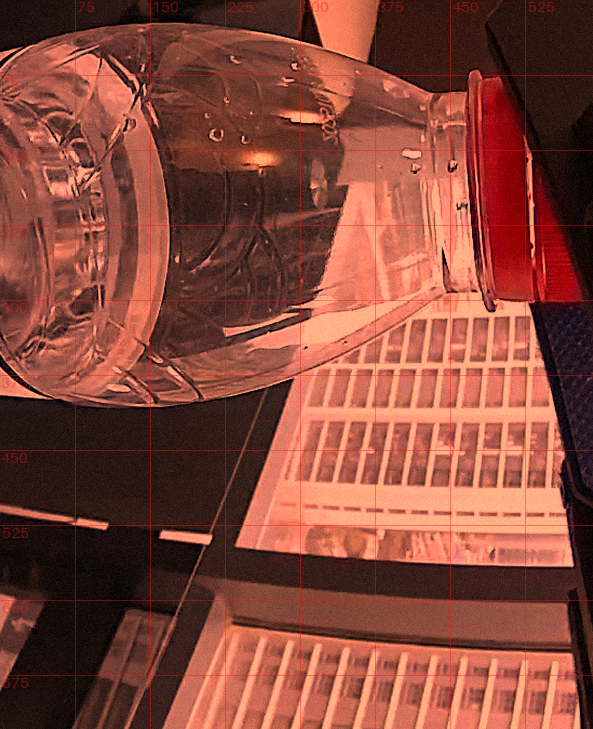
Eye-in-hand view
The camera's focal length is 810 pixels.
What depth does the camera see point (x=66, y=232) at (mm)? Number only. 99
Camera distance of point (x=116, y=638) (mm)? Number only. 329
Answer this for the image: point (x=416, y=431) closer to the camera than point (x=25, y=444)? no
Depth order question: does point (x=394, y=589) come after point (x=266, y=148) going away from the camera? yes
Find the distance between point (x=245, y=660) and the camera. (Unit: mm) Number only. 1295
